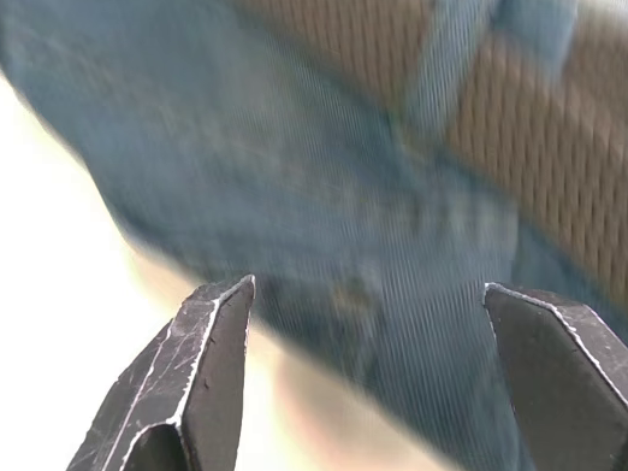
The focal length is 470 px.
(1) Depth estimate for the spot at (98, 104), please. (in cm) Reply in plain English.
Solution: The camera is separated from the spot at (98, 104) by 14.0 cm.
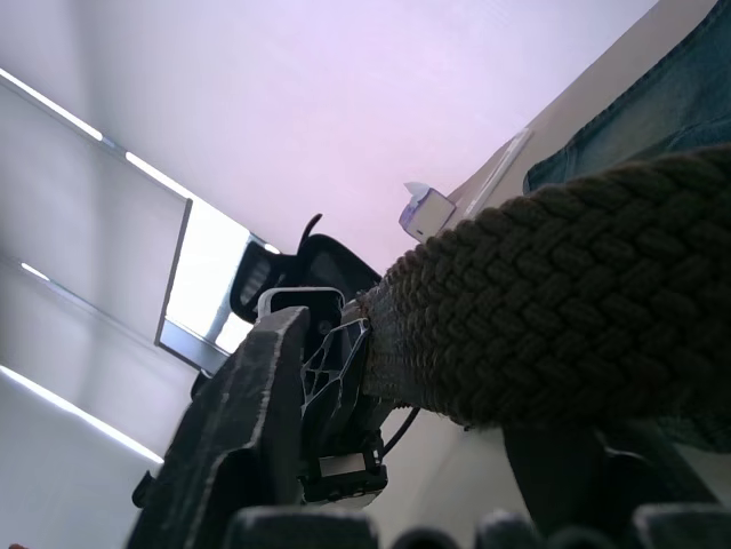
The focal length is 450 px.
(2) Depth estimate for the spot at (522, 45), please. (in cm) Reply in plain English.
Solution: The camera is separated from the spot at (522, 45) by 80.8 cm.
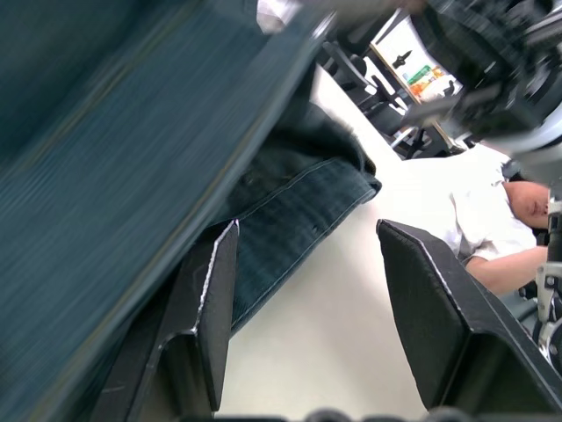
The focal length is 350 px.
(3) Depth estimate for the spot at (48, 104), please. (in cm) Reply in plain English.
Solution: The camera is separated from the spot at (48, 104) by 11.5 cm.
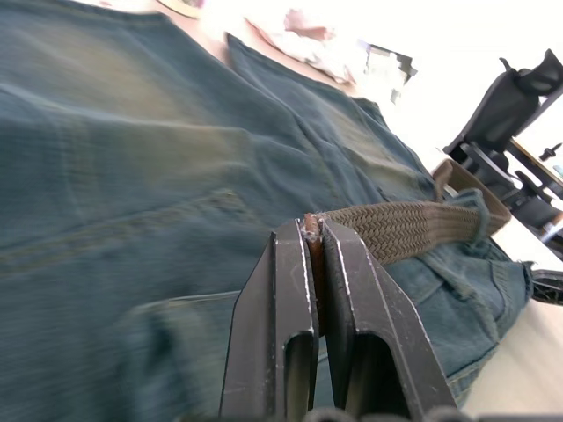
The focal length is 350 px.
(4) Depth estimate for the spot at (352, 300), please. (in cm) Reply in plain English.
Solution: The camera is separated from the spot at (352, 300) by 6.5 cm.
